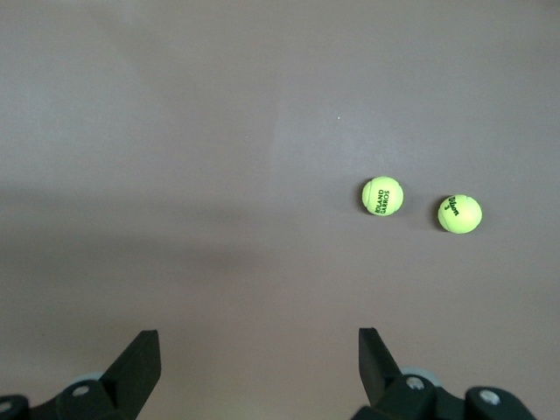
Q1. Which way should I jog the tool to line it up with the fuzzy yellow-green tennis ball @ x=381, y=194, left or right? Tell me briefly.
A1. Right, no doubt.

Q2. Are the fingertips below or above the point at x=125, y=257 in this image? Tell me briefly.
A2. In the image, the fingertips are below the point at x=125, y=257.

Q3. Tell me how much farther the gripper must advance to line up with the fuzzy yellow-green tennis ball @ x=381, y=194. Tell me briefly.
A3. Roughly 40.7 centimeters.

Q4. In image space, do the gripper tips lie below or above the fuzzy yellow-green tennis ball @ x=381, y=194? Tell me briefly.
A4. The gripper tips appear below the fuzzy yellow-green tennis ball @ x=381, y=194 in the photo.

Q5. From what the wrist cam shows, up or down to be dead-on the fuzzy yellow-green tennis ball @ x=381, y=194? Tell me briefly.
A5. Up in the wrist-cam view.

